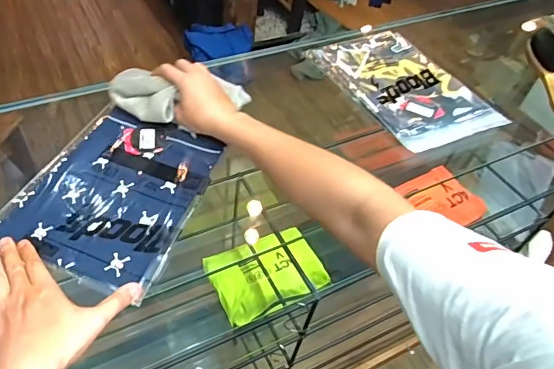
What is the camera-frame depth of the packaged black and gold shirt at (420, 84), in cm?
77.3
